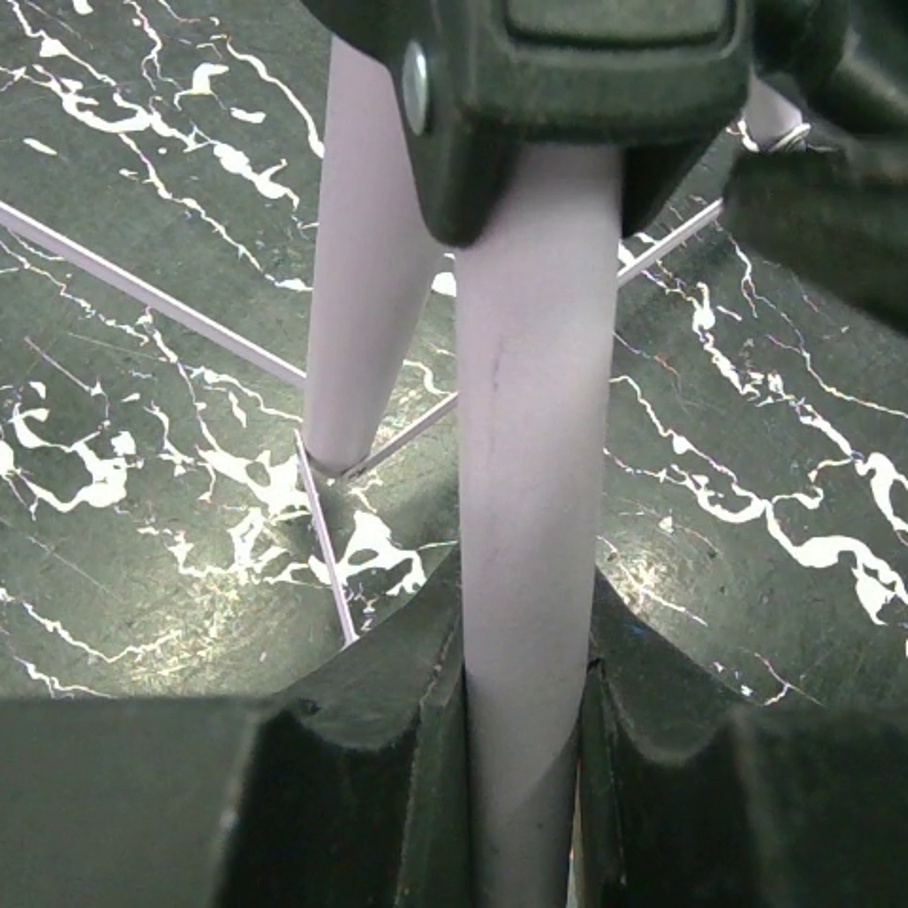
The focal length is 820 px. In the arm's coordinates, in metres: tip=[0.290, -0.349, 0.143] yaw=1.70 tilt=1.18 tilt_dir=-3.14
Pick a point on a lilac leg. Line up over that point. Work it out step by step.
Lilac leg: pixel (536, 282)
Going straight down, the gripper lands at: (522, 559)
Offset right in the image ≈ -0.026 m
Offset up in the image ≈ 0.004 m
Image right, in the arm's axes = (cos(yaw), sin(yaw)) = (cos(1.70), sin(1.70)) = (-0.129, 0.992)
Image up, in the arm's axes = (-sin(yaw), cos(yaw)) = (-0.992, -0.129)
Move = offset right × image right + offset up × image up = -0.026 × (-0.129, 0.992) + 0.004 × (-0.992, -0.129) = (-0.001, -0.026) m
New position = tip + move = (0.290, -0.349) + (-0.001, -0.026) = (0.289, -0.375) m
Length of the move = √((-0.001)² + (-0.026)²) = 0.026 m
Lined up before the move (within 0.02 m)? 0.026 ≥ 0.02, so no
